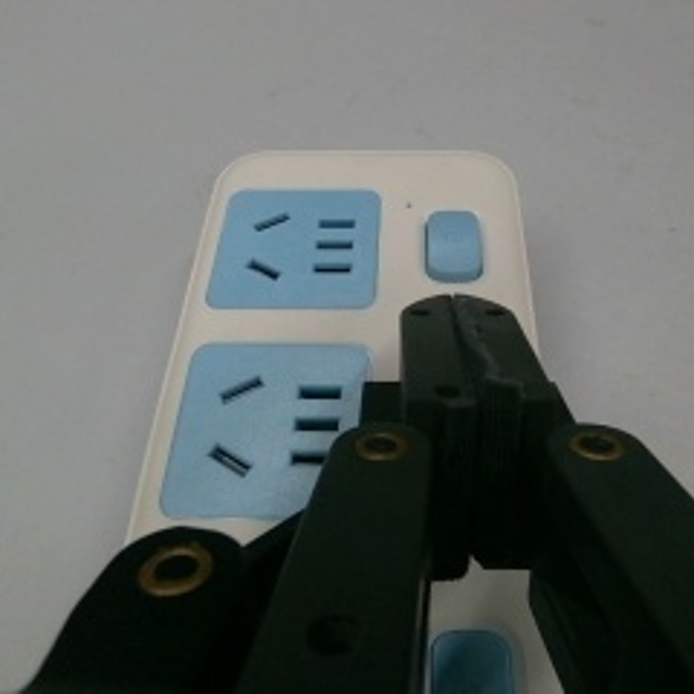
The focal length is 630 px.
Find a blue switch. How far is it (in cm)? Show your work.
Pixel: (452, 226)
Edges: (426, 247), (481, 247)
Apparent size = 481 - 426 = 55 px
True size ≈ 1.1 cm
Depth = focal length · true size / apparent size = 630 · 1.1 / 55 = 12.6 cm
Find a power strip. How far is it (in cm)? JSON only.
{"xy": [345, 232], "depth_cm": 13.4}
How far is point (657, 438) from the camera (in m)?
0.136
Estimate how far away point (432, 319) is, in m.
0.098
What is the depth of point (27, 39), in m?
0.227
